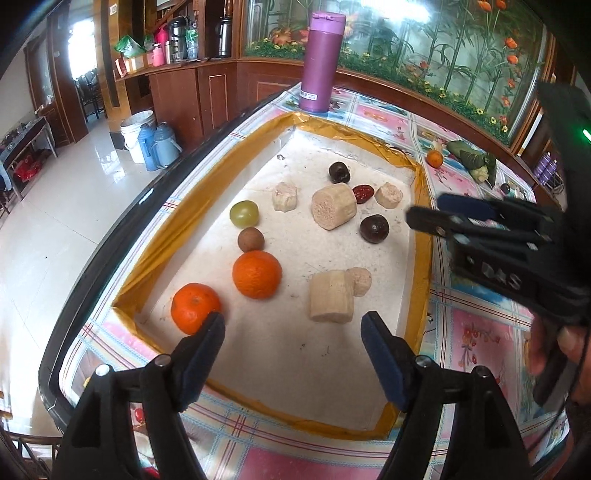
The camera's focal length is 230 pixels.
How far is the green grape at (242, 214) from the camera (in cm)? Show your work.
Actual size ~ 2.4 cm
Edges: (230, 217), (258, 211)
Apparent size = sqrt((258 - 230)**2 + (217 - 211)**2) = 29 px
Distance = focal length * actual size / apparent size = 230 * 2.4 / 29 = 19.0 cm
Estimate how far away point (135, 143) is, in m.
1.222
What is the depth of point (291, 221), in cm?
20.7
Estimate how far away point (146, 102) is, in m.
1.293
